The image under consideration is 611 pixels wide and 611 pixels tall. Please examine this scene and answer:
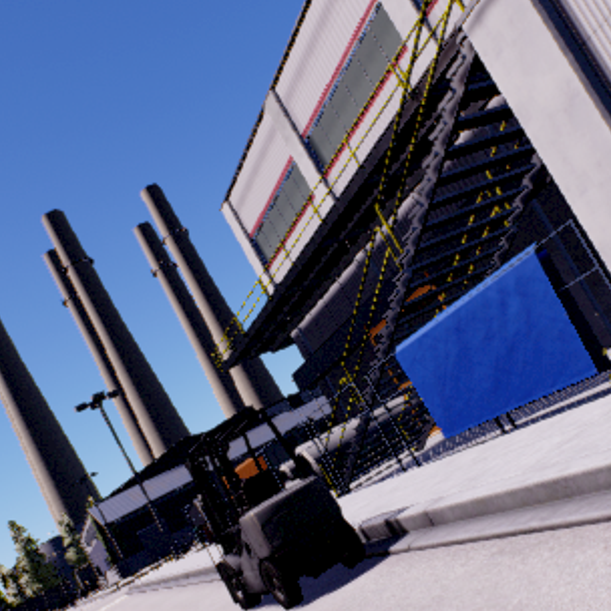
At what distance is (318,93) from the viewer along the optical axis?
984 inches

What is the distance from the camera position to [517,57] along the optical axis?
25.7 ft

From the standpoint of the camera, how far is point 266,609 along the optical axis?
25.0 ft

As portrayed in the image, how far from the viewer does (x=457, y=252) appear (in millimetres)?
12155

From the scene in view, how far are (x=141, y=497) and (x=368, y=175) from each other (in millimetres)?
52813

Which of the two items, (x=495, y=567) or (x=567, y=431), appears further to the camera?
(x=567, y=431)

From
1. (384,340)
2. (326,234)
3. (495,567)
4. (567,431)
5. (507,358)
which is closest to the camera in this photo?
(495,567)

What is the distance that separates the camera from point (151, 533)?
65.6 metres

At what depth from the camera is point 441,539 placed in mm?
5890

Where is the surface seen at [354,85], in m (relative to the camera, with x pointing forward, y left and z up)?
(23.35, -1.80, 7.40)

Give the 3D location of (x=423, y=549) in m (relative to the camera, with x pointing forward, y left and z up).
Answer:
(6.20, -1.20, -2.50)

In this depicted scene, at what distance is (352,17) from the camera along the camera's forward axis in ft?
72.8

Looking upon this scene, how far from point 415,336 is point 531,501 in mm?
6195

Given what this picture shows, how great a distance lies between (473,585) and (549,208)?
15414mm

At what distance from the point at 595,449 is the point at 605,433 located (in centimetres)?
51

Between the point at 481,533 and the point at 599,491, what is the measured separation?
117cm

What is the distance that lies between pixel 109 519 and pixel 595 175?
60.8 metres

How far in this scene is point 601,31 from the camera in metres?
7.13

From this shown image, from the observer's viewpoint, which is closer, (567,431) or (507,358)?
(567,431)

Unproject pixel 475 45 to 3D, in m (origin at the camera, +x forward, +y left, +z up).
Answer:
(8.30, -2.13, 3.13)

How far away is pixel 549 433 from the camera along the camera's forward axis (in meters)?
7.29

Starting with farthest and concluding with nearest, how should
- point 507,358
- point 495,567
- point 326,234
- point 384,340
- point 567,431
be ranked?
point 326,234 → point 384,340 → point 507,358 → point 567,431 → point 495,567
